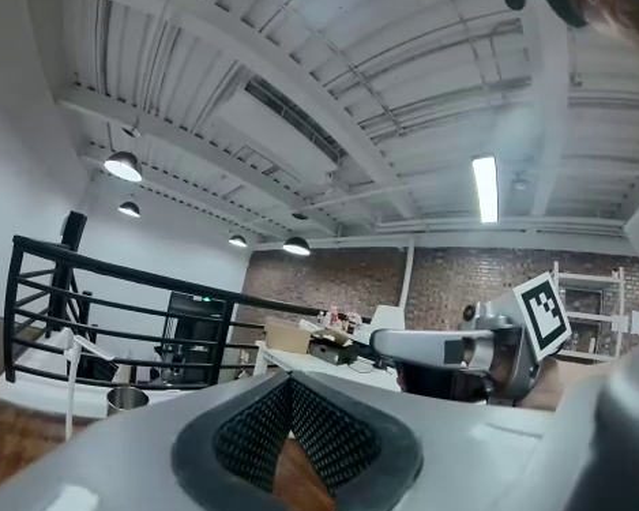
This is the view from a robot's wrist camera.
Input: Is the spot at (x=185, y=157) at less than 5.2 metres from the camera? True or false?
Output: True.
Input: Is the distance from the camera to the spot at (x=158, y=269) greater than the distance to the spot at (x=451, y=173)? True or false?
Output: True.
Input: camera to the spot at (x=388, y=194) distance pls
Output: 2.95 metres.
Input: What's the additional depth of the spot at (x=363, y=260) compared with the spot at (x=294, y=108)?
Output: 2.45 metres.
Input: Camera-to-spot at (x=164, y=117) range?
Output: 2.16 metres.
Input: how far is it the spot at (x=451, y=173) to the spot at (x=294, y=108)
Output: 2.18 metres.
